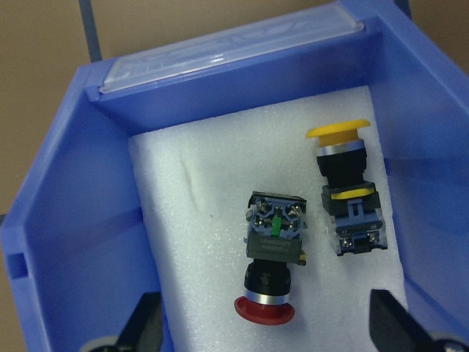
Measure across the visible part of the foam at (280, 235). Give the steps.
Real size ≈ 16.8 cm
Edge pixels: (156, 261), (392, 213)
Size in the image = sqrt((392 - 156)^2 + (261 - 213)^2) = 241 px
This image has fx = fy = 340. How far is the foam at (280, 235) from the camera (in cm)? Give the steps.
Depth = focal length * real size / size in the image = 340 * 16.8 / 241 = 23.7 cm
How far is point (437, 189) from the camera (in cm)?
16.2
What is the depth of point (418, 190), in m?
0.184
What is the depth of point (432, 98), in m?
0.149
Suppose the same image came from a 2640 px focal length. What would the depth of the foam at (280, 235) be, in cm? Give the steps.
Depth = focal length * real size / size in the image = 2640 * 16.8 / 241 = 184.0 cm
